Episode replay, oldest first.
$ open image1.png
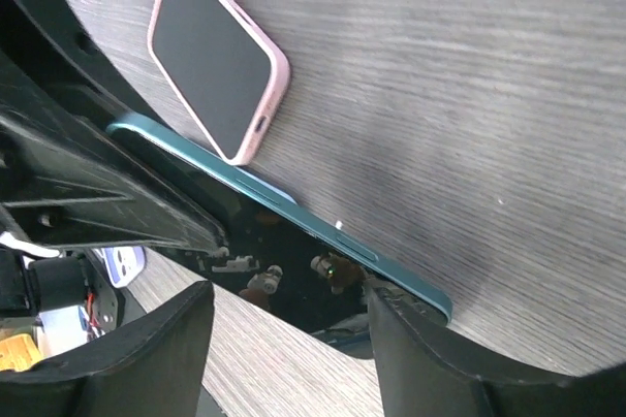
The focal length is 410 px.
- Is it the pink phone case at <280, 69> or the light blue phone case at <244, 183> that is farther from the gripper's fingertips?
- the pink phone case
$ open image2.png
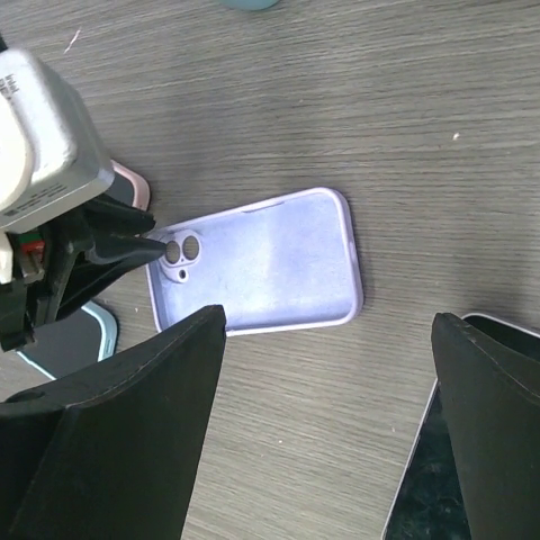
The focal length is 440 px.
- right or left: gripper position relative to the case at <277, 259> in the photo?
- right
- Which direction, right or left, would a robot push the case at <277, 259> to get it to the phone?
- right
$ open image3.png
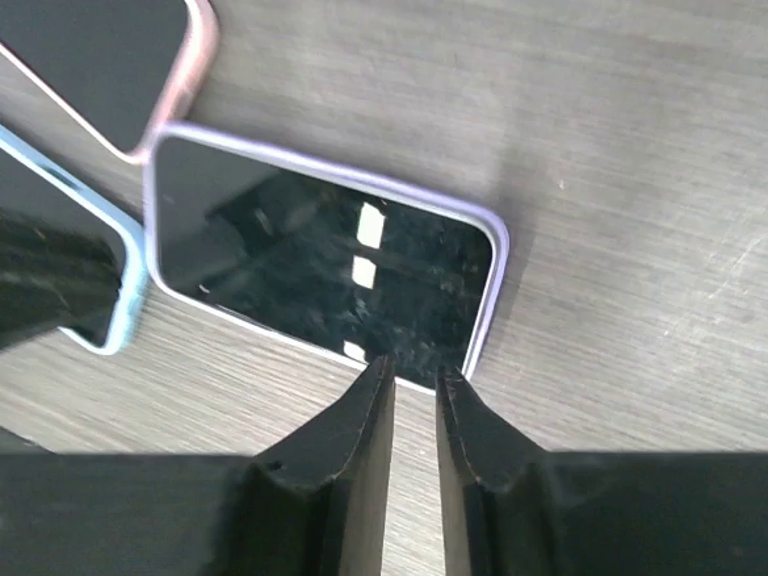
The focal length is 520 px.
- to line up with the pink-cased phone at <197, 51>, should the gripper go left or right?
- left
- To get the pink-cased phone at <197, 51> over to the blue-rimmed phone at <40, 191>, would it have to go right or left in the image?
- left
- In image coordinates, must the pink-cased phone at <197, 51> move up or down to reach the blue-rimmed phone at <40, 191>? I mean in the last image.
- down
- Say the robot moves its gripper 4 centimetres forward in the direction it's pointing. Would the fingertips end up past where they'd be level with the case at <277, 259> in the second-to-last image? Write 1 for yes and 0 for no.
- 0
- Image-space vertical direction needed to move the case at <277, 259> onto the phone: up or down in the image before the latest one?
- down
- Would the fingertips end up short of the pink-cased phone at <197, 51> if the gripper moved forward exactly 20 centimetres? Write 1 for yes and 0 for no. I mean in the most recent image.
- 0
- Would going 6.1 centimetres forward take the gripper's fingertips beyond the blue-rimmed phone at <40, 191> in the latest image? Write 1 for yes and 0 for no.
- 0
